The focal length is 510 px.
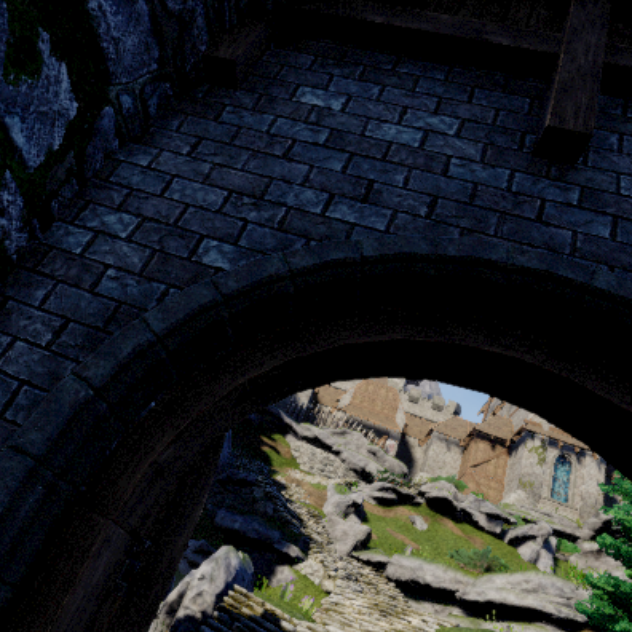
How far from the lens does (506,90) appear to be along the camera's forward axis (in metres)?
3.60

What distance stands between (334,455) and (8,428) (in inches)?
1496

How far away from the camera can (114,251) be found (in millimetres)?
2658

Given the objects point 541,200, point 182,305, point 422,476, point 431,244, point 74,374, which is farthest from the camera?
point 422,476

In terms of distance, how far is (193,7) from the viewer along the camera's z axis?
10.3ft

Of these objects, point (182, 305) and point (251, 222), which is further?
point (251, 222)

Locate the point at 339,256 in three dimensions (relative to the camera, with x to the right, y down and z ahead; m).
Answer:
(0.09, -0.27, 2.36)

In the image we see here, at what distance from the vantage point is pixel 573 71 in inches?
128

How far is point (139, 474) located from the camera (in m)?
2.06

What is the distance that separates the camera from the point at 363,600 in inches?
683

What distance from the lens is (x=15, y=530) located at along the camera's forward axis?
1.68 meters

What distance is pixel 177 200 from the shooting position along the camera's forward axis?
289 centimetres

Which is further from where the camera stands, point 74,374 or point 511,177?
point 511,177

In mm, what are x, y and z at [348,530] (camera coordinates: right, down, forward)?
(1427, 10094, 23751)

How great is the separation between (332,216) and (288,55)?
1617 millimetres

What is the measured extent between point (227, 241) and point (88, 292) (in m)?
0.77

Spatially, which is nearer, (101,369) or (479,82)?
(101,369)

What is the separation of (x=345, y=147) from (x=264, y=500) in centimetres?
2261

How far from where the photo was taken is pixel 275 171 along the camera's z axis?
306cm

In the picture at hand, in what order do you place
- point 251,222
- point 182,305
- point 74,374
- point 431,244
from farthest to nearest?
point 251,222
point 431,244
point 182,305
point 74,374

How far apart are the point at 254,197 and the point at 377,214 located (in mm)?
699

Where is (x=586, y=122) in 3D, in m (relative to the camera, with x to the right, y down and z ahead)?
(1.43, -1.03, 2.97)

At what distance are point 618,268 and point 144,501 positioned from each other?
2576 mm
